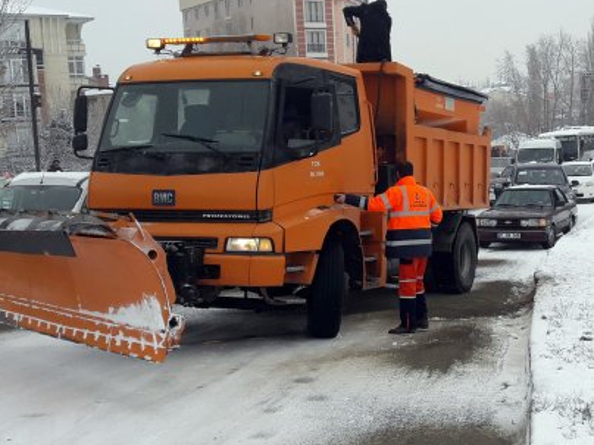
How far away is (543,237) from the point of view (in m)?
17.2

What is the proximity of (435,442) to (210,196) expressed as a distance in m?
3.26

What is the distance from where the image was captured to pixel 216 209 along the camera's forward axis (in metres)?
7.84

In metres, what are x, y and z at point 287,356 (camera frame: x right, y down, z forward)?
(-0.09, 1.28, 8.27)

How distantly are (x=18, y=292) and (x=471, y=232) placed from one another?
6.80 metres

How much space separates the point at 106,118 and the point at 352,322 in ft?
11.6

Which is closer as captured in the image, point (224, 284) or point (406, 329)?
point (224, 284)

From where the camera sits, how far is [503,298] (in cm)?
1155

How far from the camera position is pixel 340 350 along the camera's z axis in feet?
27.8

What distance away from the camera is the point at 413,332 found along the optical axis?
30.3 ft

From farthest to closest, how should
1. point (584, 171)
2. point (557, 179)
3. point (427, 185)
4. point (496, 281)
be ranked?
point (584, 171) → point (557, 179) → point (496, 281) → point (427, 185)

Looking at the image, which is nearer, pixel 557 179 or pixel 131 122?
pixel 131 122

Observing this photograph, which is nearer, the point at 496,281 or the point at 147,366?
the point at 147,366

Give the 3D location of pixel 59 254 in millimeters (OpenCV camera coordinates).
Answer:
(-1874, 264, 7143)

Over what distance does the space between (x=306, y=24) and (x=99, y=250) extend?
73660 mm

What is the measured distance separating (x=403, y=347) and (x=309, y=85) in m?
2.75

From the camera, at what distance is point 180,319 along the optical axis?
22.1 ft

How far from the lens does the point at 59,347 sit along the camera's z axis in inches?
356

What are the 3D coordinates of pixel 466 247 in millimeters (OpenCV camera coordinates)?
(2486, 362, 12417)

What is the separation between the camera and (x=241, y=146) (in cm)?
793

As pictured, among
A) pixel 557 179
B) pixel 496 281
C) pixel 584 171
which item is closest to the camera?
pixel 496 281

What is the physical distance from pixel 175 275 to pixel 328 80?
266 cm

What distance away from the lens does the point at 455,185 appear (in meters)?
12.2
